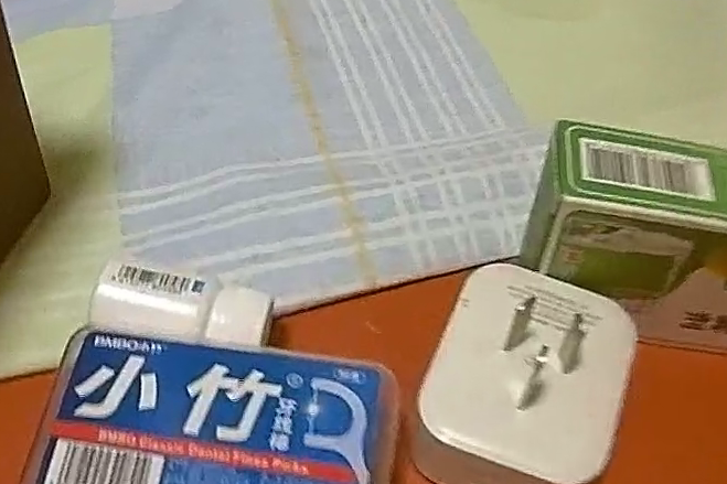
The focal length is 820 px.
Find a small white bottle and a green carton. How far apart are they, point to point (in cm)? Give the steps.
Small white bottle: at (183, 304), depth ~ 21.2 cm
Green carton: at (724, 242), depth ~ 19.6 cm
Difference across the image ~ 14.3 cm
Depth difference = 21.2 - 19.6 = 1.6 cm
Distance = sqrt(difference across the image**2 + depth difference**2) = sqrt(14.3**2 + 1.6**2) = 14.4 cm
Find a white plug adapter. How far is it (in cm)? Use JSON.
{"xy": [525, 404], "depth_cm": 19.3}
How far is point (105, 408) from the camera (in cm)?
19.0
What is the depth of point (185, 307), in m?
0.212
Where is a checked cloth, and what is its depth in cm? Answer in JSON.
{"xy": [371, 49], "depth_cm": 30.5}
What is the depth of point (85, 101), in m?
0.288
